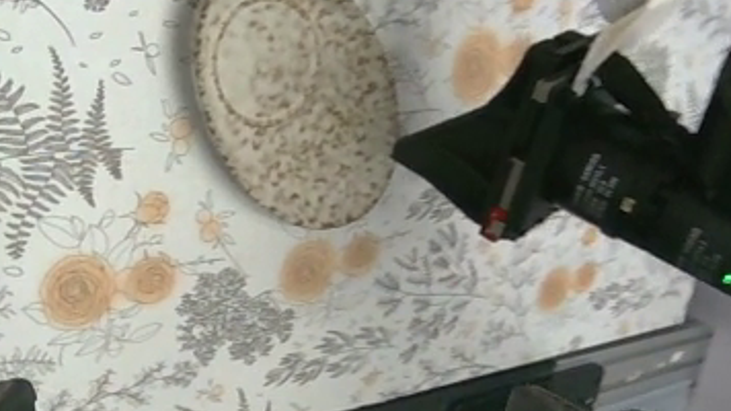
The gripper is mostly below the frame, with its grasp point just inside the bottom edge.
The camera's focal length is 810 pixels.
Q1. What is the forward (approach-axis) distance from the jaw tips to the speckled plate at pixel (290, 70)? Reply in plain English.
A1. The forward offset of the speckled plate at pixel (290, 70) from the gripper's fingertips along the gripper's axis is 295mm.

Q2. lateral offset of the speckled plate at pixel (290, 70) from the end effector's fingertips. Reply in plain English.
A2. In the left-right direction, the speckled plate at pixel (290, 70) is displaced from the claw by 7mm right.

